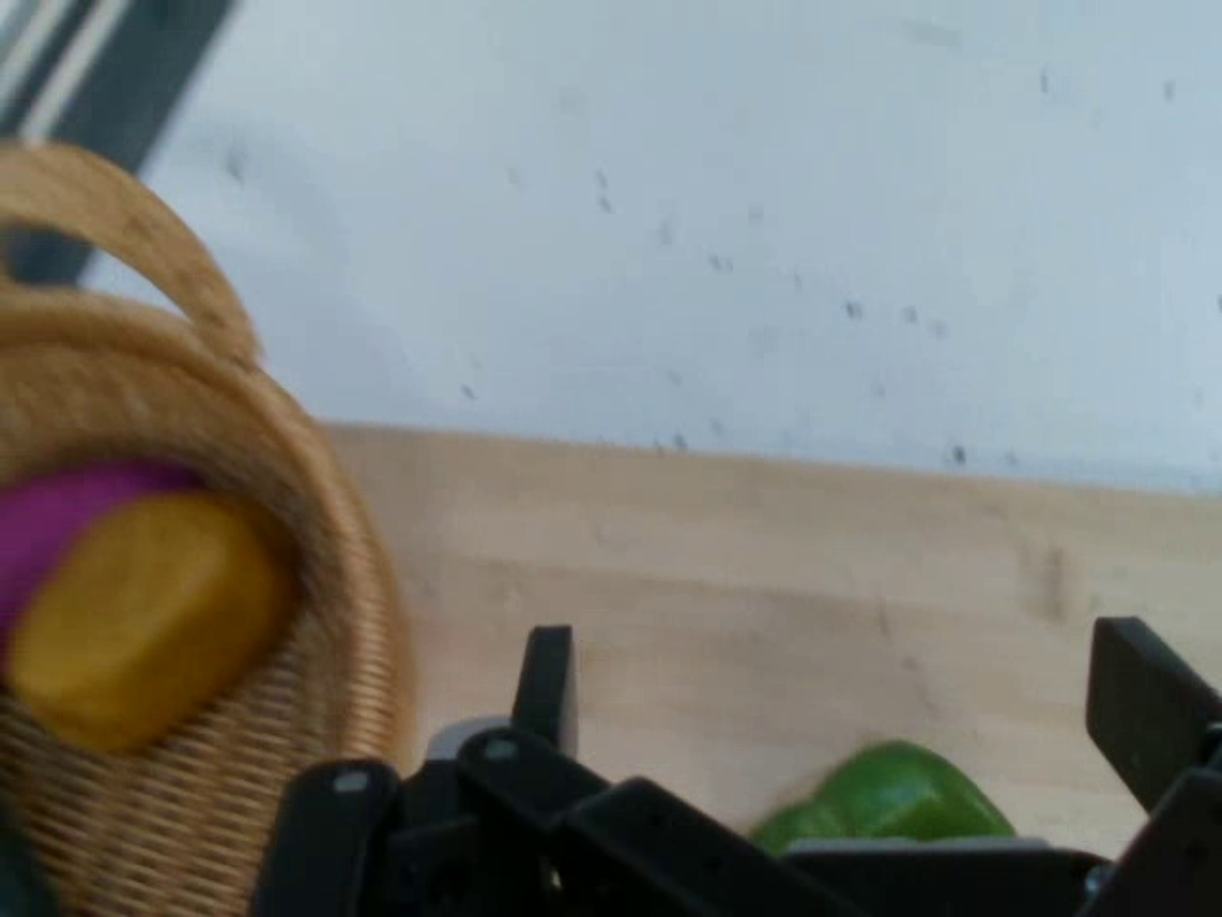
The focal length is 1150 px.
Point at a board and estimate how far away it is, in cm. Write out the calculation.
Pixel: (764, 574)
Edge pixels: (756, 817), (785, 465)
Size in pixels = sqrt((785 - 756)^2 + (817 - 465)^2) = 353 px
Real size ≈ 11.2 cm
Depth = focal length * real size / size in pixels = 1150 * 11.2 / 353 = 36.5 cm
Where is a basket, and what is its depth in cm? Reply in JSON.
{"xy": [363, 631], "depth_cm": 31.4}
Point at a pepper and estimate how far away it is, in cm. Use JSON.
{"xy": [886, 799], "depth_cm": 26.3}
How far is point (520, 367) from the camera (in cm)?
42.3
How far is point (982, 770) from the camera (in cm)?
33.7
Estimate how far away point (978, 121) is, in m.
0.430
